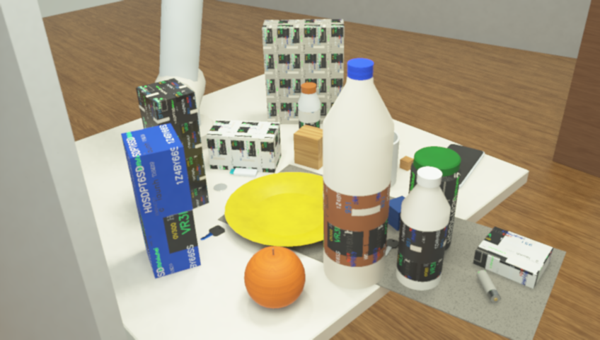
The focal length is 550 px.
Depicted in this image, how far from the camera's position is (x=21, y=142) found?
0.392 metres

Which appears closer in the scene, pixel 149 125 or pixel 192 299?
pixel 192 299

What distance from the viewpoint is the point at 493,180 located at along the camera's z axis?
99.9 cm

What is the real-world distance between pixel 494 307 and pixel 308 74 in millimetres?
615

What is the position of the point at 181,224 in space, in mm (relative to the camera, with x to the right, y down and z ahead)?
(-165, 76, 771)

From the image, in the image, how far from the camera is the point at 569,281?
1842mm

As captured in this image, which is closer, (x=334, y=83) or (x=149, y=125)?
(x=149, y=125)

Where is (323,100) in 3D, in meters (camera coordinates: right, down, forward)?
(0.051, -0.149, 1.181)

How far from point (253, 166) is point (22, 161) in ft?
2.100

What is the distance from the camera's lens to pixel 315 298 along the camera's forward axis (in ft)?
2.478

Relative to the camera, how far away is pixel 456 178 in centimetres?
76.0

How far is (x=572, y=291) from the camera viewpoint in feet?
5.914

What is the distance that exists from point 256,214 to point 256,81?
1.976 ft

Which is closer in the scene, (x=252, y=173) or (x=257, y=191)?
(x=257, y=191)

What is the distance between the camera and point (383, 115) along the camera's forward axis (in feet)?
2.155

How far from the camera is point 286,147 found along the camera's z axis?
112.3 cm

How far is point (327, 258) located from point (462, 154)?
1.421ft
